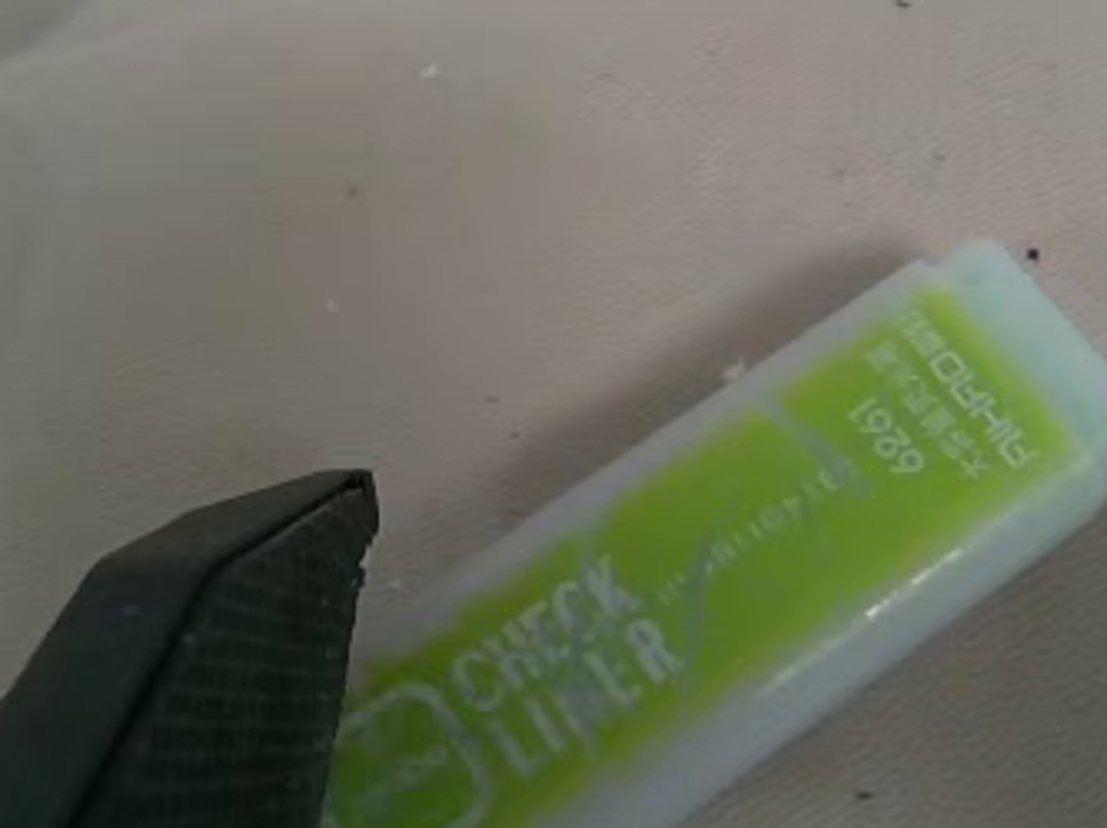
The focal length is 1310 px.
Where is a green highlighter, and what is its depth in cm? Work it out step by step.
Position in the image: (703, 630)
Opposite edges: (513, 533), (710, 801)
Size in the image = √((710 − 513)² + (801 − 533)²) = 333 px
Physical size ≈ 2.5 cm
Depth = focal length × physical size ÷ size in the image = 1310 × 2.5 ÷ 333 = 9.8 cm
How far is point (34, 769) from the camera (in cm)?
6.0
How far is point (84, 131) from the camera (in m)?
0.123
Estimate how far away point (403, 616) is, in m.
0.097
